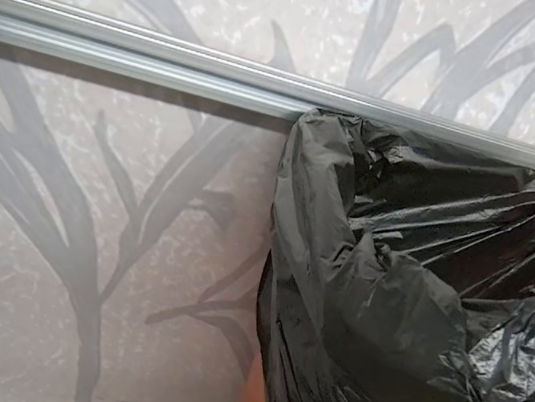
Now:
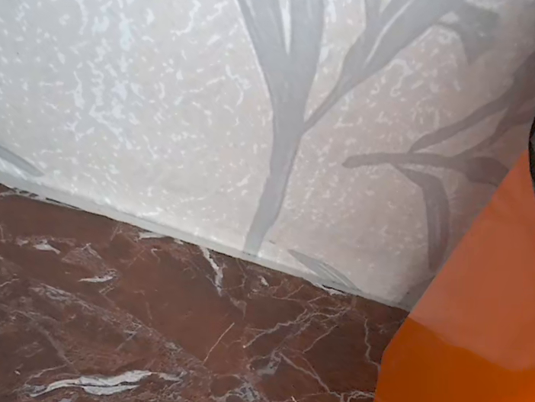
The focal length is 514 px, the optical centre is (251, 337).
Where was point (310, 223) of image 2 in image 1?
[131, 376]
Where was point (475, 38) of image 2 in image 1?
[221, 212]
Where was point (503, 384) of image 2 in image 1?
out of view
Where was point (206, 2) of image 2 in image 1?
out of view
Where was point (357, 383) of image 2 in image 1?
out of view
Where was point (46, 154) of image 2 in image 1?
out of view
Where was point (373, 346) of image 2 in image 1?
out of view
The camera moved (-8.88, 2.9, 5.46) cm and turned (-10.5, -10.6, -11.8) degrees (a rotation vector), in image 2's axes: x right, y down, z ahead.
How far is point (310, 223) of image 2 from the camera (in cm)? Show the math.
Same point in image 1: (131, 376)
Lens distortion: small, but non-square pixels can throw off triangulation
Estimated depth ~ 57.3 cm
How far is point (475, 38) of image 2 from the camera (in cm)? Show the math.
Same point in image 1: (221, 212)
Lens distortion: small, but non-square pixels can throw off triangulation
Estimated depth ~ 42.3 cm
